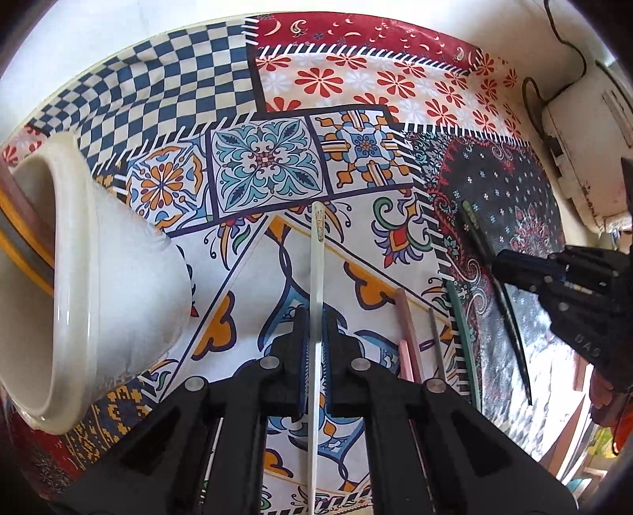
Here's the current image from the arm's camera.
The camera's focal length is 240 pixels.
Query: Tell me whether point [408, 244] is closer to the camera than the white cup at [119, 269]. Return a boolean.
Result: False
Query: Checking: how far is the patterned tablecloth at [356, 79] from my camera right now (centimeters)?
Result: 16.7 cm
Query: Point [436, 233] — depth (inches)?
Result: 6.0 in
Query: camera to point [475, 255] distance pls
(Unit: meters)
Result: 0.156 m
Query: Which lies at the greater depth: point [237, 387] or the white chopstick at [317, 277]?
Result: The white chopstick at [317, 277]
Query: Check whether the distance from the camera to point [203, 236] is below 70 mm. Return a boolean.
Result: False
